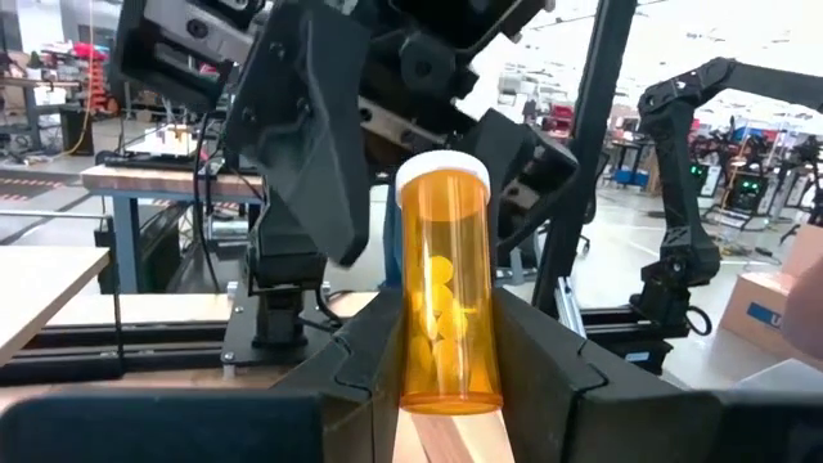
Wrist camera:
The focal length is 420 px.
The estimated length of the orange bottle is 6 cm.
In camera coordinates, the orange bottle has a depth of 10 cm.
The width of the orange bottle is 2 cm.
